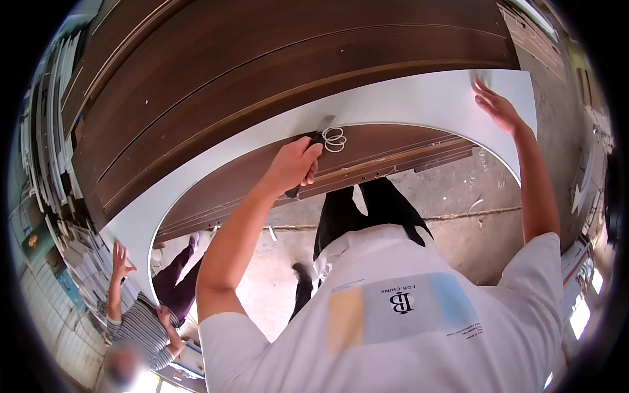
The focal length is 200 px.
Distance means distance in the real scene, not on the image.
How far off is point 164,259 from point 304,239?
5.540 feet

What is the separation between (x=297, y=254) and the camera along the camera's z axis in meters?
1.649

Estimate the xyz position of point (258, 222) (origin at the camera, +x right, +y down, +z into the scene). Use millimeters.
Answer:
(-105, 44, 368)

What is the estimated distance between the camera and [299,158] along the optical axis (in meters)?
0.369

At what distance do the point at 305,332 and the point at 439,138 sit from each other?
53.4 centimetres

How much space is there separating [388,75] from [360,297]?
1.411 feet

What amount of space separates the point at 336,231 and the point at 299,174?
309 mm

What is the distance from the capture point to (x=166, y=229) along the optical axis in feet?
1.843

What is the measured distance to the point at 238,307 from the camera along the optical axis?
321 mm

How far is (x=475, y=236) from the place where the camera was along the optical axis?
1620mm

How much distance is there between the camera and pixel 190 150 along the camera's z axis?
17.17 inches

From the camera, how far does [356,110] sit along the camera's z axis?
0.391 metres

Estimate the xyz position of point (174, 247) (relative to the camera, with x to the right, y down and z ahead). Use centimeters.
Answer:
(-137.2, 47.8, 158.6)

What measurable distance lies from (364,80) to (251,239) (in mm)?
399

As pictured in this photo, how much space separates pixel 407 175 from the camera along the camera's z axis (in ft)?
4.604

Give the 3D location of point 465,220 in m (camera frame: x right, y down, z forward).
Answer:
(1.495, 0.215, 1.577)

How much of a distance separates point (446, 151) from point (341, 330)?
561 mm

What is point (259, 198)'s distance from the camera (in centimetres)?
35.8
